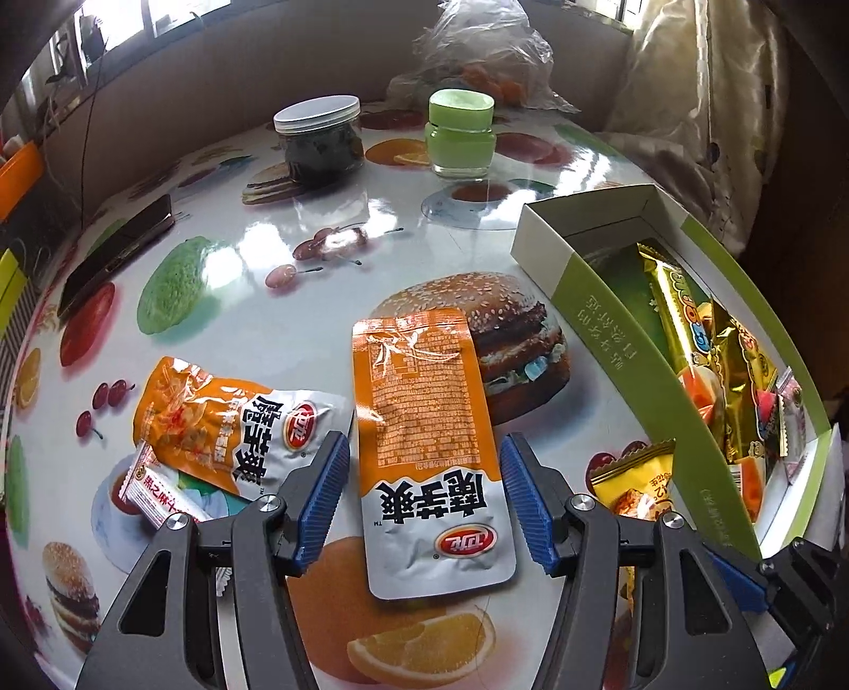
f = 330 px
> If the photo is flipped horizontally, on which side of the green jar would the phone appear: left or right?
right
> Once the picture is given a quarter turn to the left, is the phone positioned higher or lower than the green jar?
lower
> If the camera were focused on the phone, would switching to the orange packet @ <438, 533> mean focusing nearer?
yes
